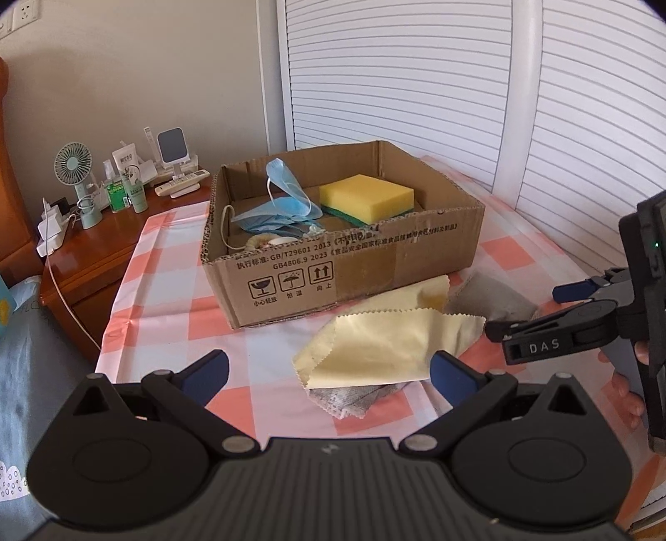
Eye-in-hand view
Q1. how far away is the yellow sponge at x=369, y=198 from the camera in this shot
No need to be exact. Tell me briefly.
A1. The yellow sponge at x=369, y=198 sits about 32 cm away.

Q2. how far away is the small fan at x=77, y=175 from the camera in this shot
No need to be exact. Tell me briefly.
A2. The small fan at x=77, y=175 sits about 50 cm away.

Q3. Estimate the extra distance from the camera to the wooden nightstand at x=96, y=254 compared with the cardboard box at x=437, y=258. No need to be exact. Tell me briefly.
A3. 20 cm, approximately.

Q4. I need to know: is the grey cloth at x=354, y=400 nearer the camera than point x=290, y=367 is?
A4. yes

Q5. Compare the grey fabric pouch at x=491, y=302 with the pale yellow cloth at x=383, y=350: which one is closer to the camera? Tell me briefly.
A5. The pale yellow cloth is nearer the lens.

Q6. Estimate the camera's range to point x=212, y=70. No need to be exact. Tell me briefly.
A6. Roughly 72 cm from the viewpoint.

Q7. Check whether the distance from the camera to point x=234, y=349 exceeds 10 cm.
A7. yes

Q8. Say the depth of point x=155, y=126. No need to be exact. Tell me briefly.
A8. 72 cm from the camera.

